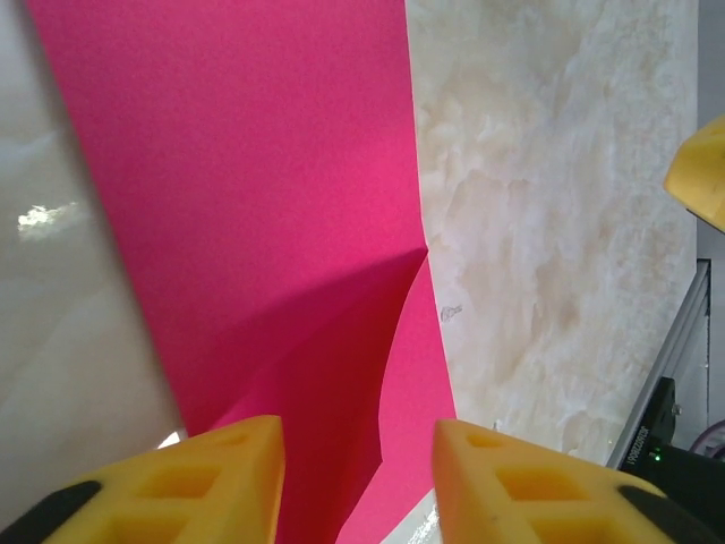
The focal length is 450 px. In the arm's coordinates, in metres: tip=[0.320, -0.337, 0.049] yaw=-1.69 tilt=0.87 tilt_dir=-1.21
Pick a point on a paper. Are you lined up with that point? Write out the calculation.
Paper: at (245, 129)
Where the gripper would land if it went straight down: (274, 401)
Offset right in the picture ≈ -0.007 m
Offset up in the picture ≈ 0.067 m
Picture right, in the arm's axes = (cos(yaw), sin(yaw)) = (cos(-1.69), sin(-1.69)) = (-0.119, -0.993)
Picture up, in the arm's axes = (-sin(yaw), cos(yaw)) = (0.993, -0.119)
Move = offset right * picture right + offset up * picture up = -0.007 * (-0.119, -0.993) + 0.067 * (0.993, -0.119) = (0.067, -0.001) m
New position = tip + move = (0.320, -0.337) + (0.067, -0.001) = (0.387, -0.338) m
Length of the move = sqrt(0.067^2 + (-0.001)^2) = 0.067 m
Lined up (within 0.02 m)? 0.067 >= 0.02, so no
